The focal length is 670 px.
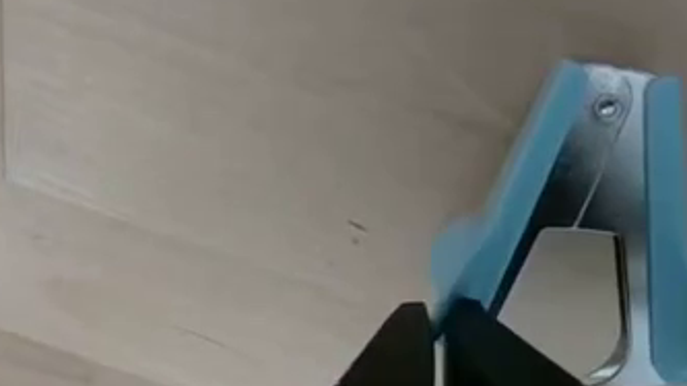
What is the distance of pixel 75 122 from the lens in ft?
0.450

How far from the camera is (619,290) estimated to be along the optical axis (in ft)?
0.389

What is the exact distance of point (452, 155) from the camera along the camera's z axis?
12.2 cm

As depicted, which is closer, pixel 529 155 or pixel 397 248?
pixel 529 155

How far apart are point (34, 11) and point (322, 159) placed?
60 mm

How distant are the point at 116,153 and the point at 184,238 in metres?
0.023

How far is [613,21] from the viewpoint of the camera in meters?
0.104

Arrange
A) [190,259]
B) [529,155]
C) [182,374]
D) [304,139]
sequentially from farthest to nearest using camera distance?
1. [182,374]
2. [190,259]
3. [304,139]
4. [529,155]

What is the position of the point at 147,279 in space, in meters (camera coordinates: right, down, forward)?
(-0.045, 0.020, 0.155)

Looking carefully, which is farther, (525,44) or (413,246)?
(413,246)

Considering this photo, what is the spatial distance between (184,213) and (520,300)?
0.234 feet

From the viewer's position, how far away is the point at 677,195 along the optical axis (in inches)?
4.23

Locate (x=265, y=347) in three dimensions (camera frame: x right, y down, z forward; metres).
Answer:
(-0.018, 0.037, 0.158)

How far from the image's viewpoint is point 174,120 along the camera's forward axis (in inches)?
5.18

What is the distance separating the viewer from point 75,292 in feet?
0.532

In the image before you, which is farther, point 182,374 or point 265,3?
point 182,374

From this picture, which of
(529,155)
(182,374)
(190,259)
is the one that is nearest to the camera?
(529,155)

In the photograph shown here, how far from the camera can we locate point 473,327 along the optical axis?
9.2 centimetres

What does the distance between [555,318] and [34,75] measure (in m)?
0.113

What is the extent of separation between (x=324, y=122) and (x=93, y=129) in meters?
0.049

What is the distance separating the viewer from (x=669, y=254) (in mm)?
110

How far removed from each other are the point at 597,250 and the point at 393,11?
0.180 ft

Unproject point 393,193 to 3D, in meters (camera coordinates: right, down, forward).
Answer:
(0.010, 0.000, 0.129)
